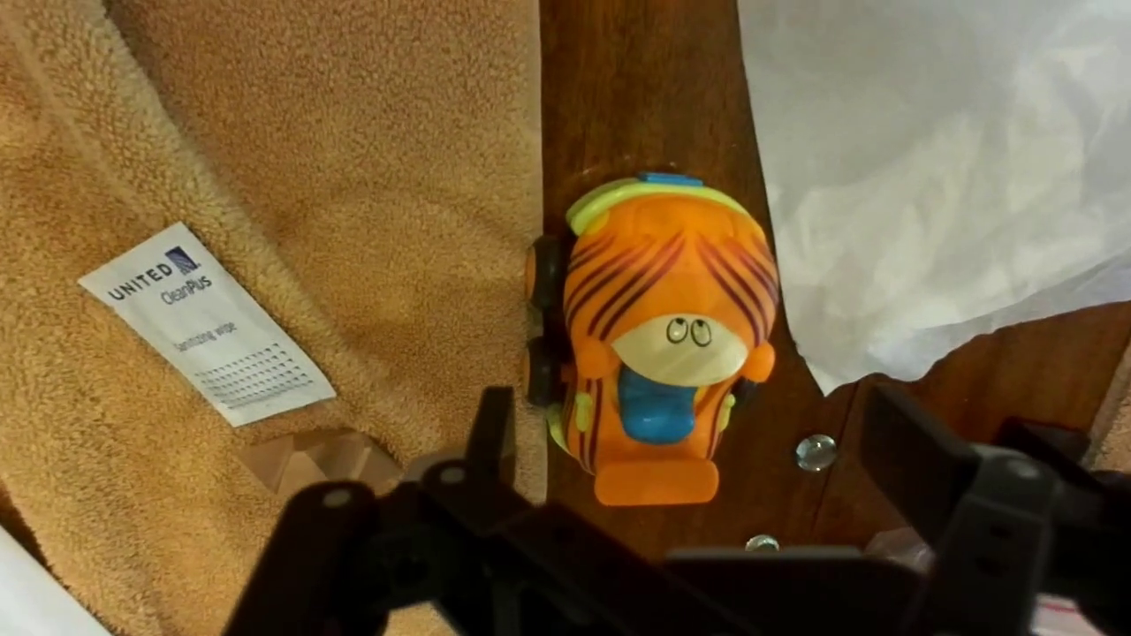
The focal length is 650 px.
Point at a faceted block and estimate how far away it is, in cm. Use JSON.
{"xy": [322, 459], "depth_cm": 26.0}
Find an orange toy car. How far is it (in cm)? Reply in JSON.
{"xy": [669, 352], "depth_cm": 21.0}
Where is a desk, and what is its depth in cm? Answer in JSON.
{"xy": [644, 88], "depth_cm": 24.1}
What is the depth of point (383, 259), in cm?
25.2
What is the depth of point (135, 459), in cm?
27.3
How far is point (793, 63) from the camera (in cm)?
24.0
